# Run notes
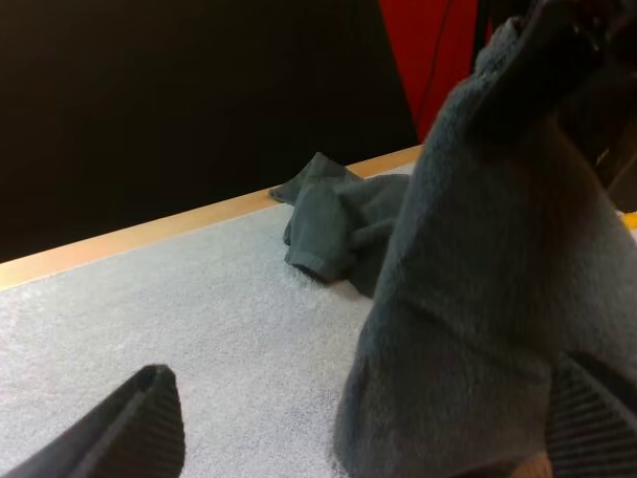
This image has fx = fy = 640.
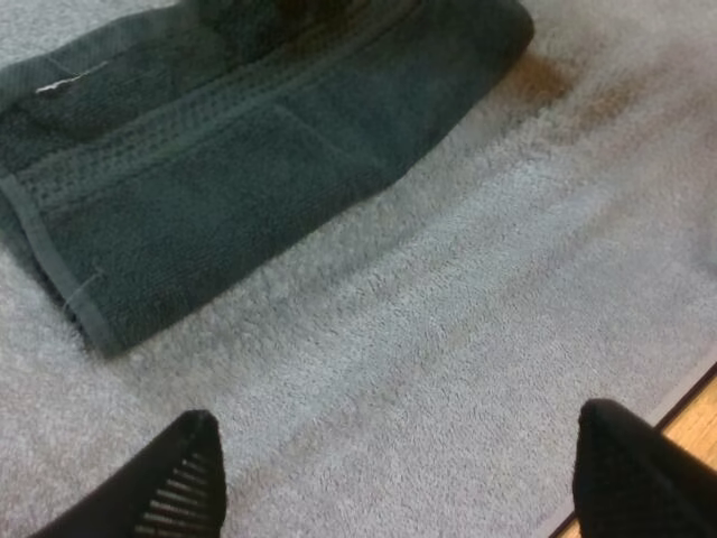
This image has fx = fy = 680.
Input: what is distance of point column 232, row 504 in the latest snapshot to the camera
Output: Approximately 27.9cm.
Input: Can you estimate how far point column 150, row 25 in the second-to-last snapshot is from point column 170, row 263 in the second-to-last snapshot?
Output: Approximately 33.3cm.
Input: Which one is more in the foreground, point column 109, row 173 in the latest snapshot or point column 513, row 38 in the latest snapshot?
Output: Point column 109, row 173 in the latest snapshot.
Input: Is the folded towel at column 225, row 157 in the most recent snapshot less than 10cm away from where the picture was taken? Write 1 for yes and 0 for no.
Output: 0
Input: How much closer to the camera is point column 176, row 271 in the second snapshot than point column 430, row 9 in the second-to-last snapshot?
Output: 70.5cm.
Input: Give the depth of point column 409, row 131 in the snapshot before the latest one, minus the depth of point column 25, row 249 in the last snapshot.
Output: 76.1cm.
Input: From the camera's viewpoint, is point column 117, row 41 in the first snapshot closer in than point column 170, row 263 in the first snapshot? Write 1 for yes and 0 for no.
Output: 0
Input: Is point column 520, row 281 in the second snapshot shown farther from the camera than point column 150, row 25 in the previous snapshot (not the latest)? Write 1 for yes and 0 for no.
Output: 0
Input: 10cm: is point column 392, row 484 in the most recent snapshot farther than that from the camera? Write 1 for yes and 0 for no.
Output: 1
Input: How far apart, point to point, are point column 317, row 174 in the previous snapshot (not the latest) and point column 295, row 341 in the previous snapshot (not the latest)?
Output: Approximately 30.1cm.
